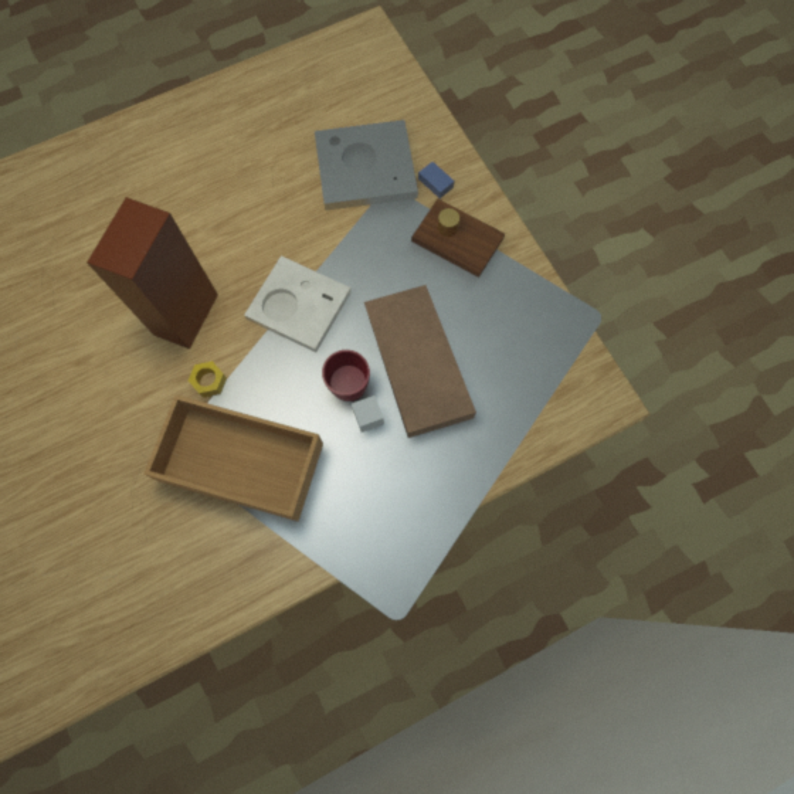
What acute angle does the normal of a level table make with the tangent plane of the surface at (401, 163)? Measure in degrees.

About 90°

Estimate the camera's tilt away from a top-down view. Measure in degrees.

About 17°

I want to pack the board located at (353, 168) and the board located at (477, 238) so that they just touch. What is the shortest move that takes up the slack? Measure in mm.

About 28mm

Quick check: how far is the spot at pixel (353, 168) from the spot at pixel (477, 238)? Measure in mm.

About 206mm

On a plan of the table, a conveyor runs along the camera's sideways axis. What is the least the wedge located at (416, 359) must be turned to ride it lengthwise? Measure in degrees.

About 73°

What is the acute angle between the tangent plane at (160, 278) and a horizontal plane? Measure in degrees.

About 90°

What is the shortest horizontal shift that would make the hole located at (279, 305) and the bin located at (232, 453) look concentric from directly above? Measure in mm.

About 208mm

